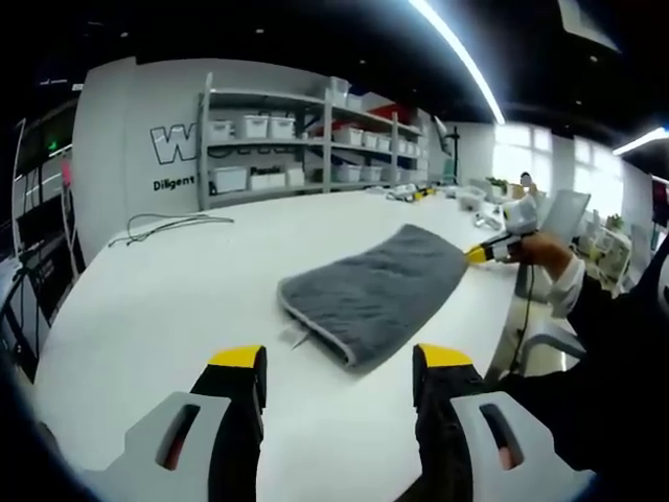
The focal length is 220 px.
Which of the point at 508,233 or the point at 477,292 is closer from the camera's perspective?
the point at 477,292

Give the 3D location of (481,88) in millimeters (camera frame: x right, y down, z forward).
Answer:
(2428, -2748, 2398)

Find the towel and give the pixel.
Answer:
(376, 293)

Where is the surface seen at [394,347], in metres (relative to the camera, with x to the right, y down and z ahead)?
(0.059, 0.102, 0.213)

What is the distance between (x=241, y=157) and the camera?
8.245ft

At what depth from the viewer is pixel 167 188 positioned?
194.6cm

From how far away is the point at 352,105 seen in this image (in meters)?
2.814

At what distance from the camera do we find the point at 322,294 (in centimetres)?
26.4

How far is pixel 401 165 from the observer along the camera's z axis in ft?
15.338

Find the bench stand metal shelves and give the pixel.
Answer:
(303, 136)

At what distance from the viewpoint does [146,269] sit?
0.359 m

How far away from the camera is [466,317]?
0.257 metres

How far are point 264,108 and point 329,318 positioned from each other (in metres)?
3.093

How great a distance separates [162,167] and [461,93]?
5.335m

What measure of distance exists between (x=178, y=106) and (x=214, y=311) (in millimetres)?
2847

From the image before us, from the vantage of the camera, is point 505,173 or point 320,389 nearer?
point 320,389

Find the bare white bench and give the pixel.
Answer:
(146,314)

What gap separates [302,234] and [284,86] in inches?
122.80

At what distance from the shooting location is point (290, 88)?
2.590 metres

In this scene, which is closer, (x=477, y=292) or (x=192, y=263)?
(x=477, y=292)
